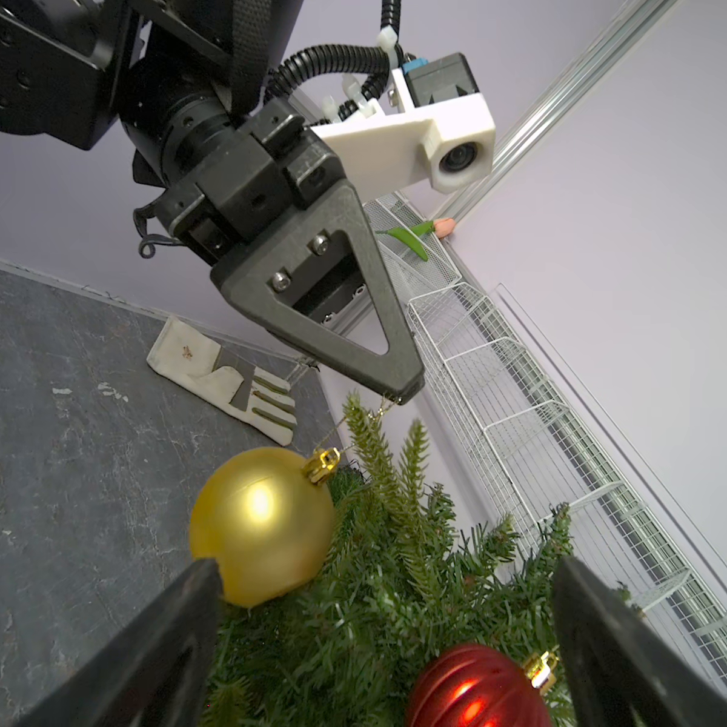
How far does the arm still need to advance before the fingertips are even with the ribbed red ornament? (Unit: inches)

roughly 0.9 inches

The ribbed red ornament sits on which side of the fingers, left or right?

right

